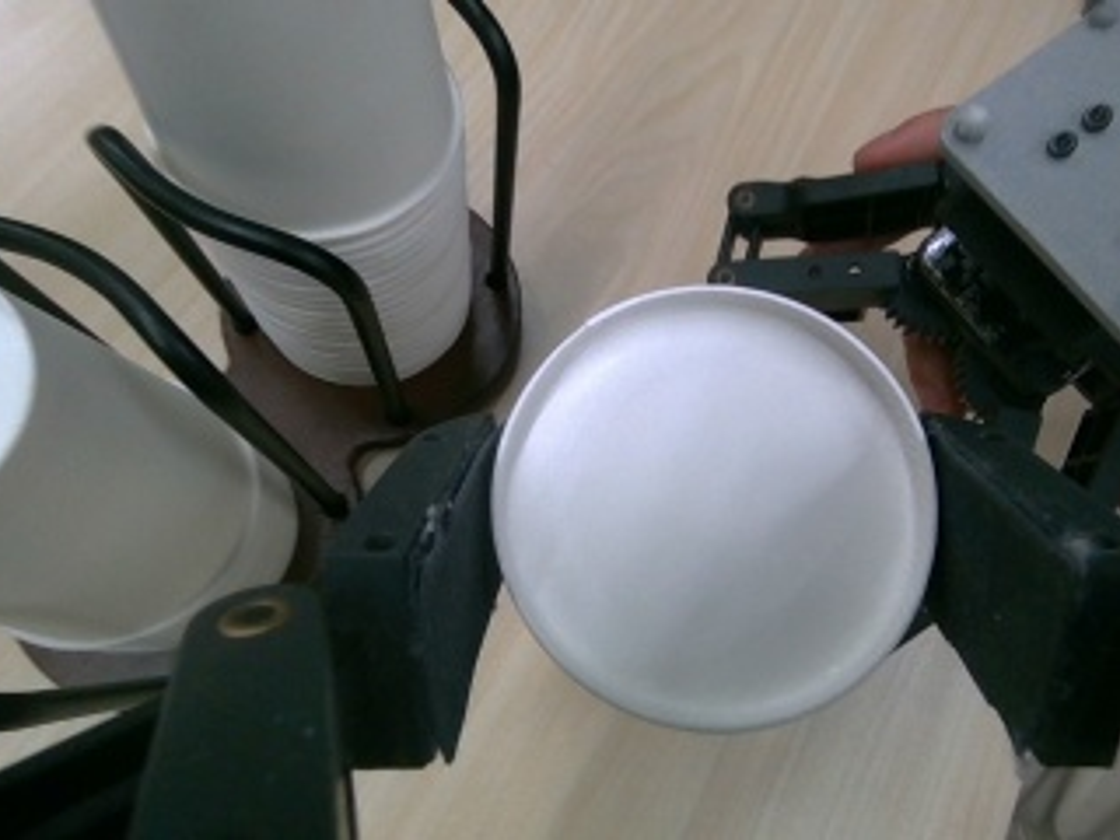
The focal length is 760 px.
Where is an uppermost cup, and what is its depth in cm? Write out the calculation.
Location: (295, 96)
Endpoints: (145, 115), (449, 115)
Apparent span = 449 - 145 = 304 px
Real span ~ 6.3 cm
Distance from the camera = focal length * real span / apparent span = 760 * 6.3 / 304 = 15.8 cm
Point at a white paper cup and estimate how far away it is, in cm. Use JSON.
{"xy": [89, 509], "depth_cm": 14.6}
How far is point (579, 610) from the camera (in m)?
0.086
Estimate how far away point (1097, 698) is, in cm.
7.0
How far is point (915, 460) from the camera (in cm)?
8.8
